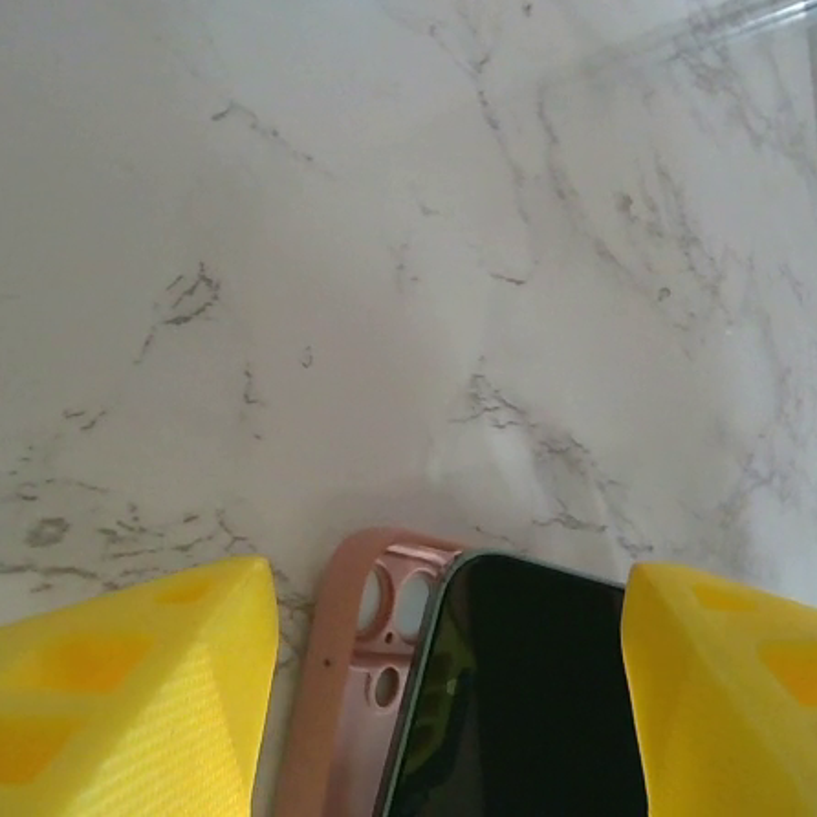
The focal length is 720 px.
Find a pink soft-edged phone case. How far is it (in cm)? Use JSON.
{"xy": [343, 724], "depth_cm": 12.9}
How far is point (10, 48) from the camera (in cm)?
10.5
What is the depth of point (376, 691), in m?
0.135
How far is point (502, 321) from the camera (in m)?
0.203
